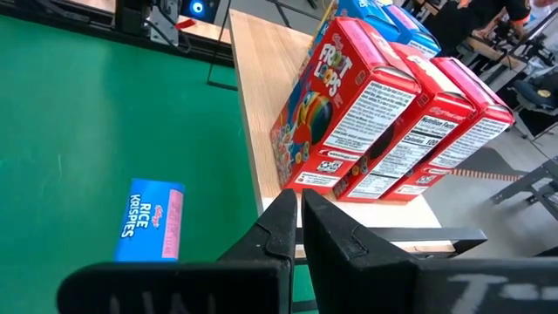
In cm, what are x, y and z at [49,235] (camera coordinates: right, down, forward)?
(-22.3, 7.7, 27.6)

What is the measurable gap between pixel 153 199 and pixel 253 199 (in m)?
0.205

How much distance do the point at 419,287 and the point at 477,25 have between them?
133.49 inches

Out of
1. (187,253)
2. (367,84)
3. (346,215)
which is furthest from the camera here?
(187,253)

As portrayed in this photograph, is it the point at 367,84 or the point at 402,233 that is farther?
the point at 402,233

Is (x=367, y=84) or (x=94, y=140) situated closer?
(x=367, y=84)

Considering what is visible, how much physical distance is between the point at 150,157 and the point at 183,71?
22.5 centimetres

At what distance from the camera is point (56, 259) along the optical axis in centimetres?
26.6

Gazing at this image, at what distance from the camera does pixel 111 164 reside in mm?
352

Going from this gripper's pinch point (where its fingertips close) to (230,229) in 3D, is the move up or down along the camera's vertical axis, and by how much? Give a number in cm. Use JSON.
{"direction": "down", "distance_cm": 7.3}

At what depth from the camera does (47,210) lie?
11.43 inches

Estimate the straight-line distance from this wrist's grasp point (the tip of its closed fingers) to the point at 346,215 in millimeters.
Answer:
29

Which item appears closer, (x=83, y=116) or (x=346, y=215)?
(x=346, y=215)

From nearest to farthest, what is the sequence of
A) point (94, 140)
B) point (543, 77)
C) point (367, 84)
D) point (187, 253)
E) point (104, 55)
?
point (367, 84), point (187, 253), point (94, 140), point (104, 55), point (543, 77)

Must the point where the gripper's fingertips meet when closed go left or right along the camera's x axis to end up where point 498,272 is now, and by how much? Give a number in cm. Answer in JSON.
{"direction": "right", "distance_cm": 1.7}

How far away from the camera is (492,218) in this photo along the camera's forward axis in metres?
2.139

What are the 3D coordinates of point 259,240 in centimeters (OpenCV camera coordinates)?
(-0.4, 2.0, 6.7)

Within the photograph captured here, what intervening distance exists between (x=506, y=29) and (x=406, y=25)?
318.9 cm

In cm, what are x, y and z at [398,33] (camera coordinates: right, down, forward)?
(11.5, -11.5, 26.3)

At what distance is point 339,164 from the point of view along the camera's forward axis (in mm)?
214

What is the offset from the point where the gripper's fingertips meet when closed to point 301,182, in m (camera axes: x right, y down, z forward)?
(0.009, 0.002, 0.115)

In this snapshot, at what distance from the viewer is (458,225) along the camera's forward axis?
1.907 meters

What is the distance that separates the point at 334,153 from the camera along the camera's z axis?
0.203m

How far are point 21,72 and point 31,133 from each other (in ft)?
0.386

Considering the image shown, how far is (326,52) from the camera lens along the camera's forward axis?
0.204 m

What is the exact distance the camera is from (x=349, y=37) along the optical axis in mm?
183

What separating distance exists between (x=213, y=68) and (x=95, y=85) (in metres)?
0.223
